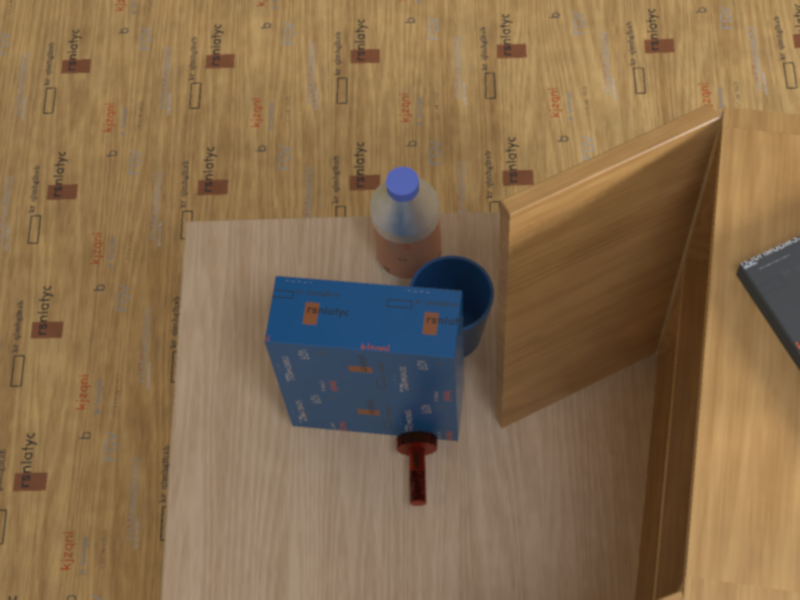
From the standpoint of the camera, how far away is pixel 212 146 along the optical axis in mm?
2350

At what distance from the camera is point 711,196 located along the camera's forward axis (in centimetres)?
109.1

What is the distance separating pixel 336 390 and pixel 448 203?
41.21 inches

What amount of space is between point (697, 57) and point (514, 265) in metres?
1.436

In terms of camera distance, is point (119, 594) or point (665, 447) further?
point (119, 594)

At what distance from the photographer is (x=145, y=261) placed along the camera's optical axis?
2263 mm

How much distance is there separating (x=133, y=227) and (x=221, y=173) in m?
0.167

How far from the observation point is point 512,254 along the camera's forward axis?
1037 millimetres

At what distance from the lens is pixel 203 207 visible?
230.1cm

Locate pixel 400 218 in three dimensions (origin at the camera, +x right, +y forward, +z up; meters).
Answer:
(0.000, 1.325, 0.075)

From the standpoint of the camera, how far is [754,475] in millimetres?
893

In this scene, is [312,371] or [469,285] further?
[469,285]

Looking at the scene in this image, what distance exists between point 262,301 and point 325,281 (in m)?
0.230

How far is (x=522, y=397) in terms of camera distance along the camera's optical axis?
130.7 cm

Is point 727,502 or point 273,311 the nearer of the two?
point 727,502

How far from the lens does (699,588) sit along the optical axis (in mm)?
863

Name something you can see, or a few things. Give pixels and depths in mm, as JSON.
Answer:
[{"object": "bolt", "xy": [417, 461], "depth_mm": 1318}, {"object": "box", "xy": [368, 356], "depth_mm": 1193}]

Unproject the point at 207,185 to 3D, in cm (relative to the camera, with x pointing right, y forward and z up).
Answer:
(-31.1, 231.8, 18.5)
